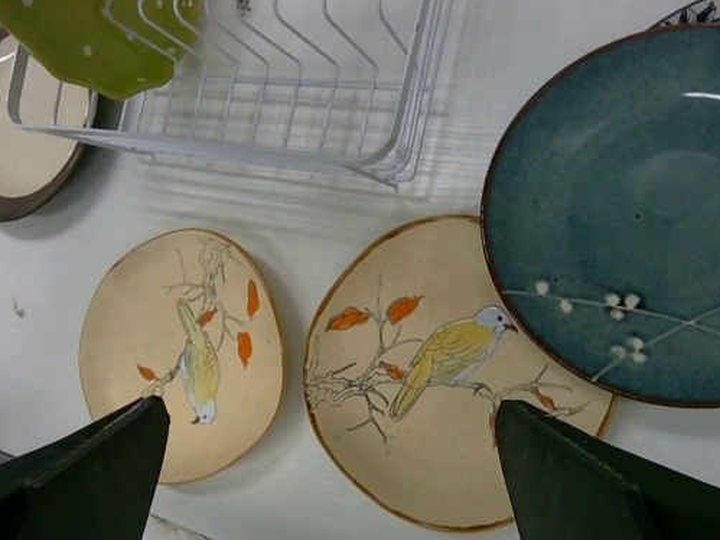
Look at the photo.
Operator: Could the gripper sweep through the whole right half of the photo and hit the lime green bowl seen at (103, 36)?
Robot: no
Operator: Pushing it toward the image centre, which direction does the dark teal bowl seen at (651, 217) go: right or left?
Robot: left
